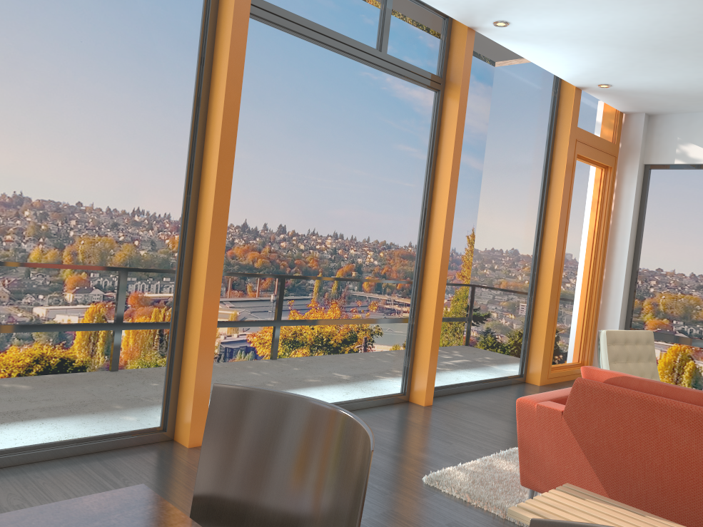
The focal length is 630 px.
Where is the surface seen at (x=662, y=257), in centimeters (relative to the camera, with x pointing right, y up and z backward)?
(359, 7, -730)

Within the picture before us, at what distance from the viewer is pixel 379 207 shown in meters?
4.91

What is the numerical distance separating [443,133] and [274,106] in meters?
1.72

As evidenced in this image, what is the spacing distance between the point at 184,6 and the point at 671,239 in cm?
600

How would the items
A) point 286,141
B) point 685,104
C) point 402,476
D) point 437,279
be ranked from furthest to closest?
point 685,104, point 437,279, point 286,141, point 402,476

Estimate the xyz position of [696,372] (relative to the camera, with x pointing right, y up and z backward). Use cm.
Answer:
(381, -121, -699)

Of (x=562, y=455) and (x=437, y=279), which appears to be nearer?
(x=562, y=455)

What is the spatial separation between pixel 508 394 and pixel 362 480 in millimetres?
5251

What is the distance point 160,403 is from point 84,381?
0.50 m

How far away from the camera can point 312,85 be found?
432cm

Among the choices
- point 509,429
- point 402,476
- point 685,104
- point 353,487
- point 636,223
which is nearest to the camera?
point 353,487

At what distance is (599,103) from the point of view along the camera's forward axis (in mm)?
7191

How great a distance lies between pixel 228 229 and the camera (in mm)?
3964

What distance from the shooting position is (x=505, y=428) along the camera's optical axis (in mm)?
4872

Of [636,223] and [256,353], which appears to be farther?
[636,223]

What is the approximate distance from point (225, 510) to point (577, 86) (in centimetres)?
626

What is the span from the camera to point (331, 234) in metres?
4.59

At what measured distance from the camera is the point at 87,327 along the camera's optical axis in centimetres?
340

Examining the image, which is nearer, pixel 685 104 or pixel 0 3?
pixel 0 3

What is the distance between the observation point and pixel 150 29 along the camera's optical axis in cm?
347

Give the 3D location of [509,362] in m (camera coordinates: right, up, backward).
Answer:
(1.64, -1.03, -6.56)

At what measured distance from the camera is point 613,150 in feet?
24.1

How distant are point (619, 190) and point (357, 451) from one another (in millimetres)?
7142
